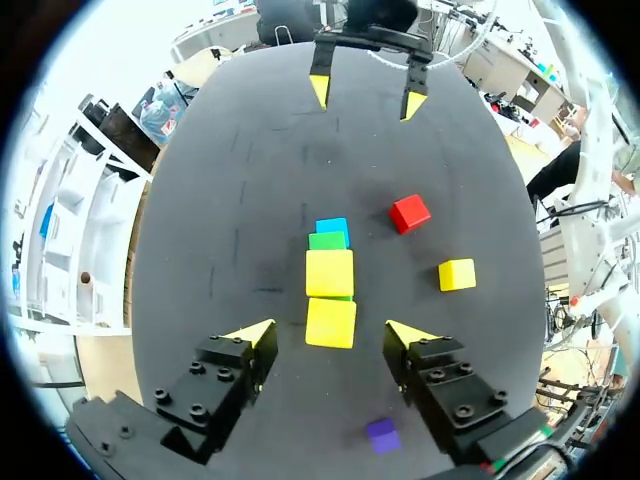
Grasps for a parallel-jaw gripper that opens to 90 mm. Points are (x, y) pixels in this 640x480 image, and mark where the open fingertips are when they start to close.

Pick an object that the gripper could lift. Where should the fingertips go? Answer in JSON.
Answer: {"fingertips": [[446, 246], [455, 306]]}

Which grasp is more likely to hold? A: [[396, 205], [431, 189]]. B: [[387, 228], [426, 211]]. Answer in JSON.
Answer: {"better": "B", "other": "finger_hits_object"}

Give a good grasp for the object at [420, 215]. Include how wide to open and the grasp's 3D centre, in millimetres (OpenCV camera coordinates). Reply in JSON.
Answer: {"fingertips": [[376, 215], [432, 229]], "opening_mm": 69, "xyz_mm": [87, -26, 229]}

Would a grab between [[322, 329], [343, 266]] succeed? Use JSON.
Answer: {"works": false, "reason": "too_narrow"}

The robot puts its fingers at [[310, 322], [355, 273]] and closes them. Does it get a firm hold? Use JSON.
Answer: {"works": false, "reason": "finger_hits_object"}

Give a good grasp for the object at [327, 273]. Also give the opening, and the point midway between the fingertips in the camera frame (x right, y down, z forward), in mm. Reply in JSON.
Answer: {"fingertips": [[299, 298], [366, 297]], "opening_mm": 53, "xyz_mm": [3, 42, 161]}

